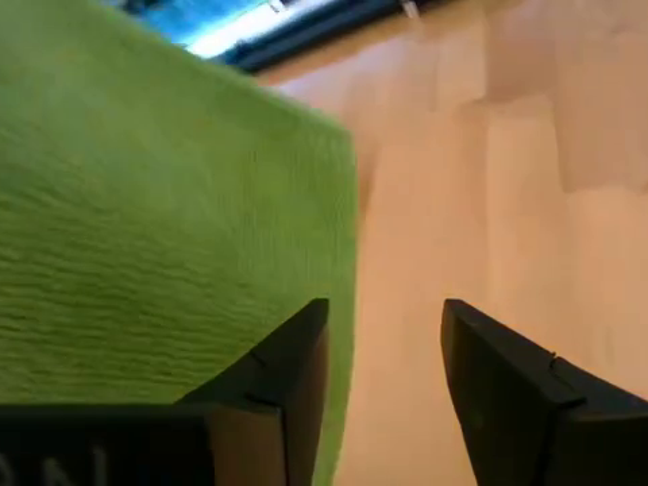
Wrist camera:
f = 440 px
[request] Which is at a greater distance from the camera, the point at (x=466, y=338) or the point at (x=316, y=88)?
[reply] The point at (x=316, y=88).
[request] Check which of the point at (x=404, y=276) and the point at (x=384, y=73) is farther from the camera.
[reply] The point at (x=384, y=73).
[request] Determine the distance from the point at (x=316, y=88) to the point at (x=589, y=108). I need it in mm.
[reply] 305 millimeters.
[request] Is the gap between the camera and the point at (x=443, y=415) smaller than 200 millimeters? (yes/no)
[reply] No.
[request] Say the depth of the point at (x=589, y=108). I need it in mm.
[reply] 297 millimeters.
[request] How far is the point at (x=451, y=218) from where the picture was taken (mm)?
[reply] 308 millimeters.
